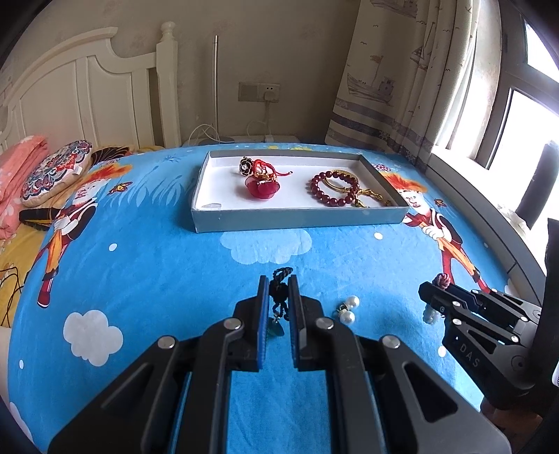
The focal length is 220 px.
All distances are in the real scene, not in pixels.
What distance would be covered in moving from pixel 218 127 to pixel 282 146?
1.628 feet

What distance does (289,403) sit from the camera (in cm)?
12.2

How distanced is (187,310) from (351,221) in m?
0.215

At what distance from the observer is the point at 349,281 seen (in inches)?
8.25

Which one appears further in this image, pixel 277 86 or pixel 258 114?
pixel 258 114

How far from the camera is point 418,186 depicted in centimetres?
39.3

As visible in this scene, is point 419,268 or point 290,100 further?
point 290,100

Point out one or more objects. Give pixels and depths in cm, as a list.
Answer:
- red pendant [263, 188]: 28.1 cm

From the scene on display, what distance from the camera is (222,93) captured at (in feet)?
2.453

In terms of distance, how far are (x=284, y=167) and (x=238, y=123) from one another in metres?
0.627

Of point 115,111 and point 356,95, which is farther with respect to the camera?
point 115,111

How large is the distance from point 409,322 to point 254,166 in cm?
28.1

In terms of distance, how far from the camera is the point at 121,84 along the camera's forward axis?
55.2cm

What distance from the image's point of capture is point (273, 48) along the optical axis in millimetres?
647

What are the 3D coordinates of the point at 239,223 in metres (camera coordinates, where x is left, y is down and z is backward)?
(0.044, -0.007, -0.238)

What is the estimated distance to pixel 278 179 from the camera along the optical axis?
0.336 metres

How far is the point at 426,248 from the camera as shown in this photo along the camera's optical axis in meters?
0.253

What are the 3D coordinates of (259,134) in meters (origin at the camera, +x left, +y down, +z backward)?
(0.087, -0.431, -0.902)
